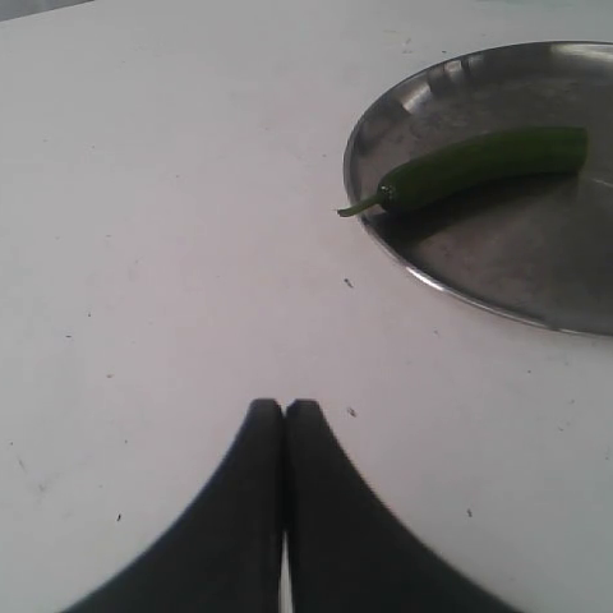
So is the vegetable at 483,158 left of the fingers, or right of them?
right
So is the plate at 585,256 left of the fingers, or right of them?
right
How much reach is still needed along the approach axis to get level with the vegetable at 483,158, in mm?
about 239 mm
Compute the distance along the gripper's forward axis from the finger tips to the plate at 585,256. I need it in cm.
about 20.0 cm
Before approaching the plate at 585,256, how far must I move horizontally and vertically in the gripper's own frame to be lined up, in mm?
right 153 mm, down 29 mm
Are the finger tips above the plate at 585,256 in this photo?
no
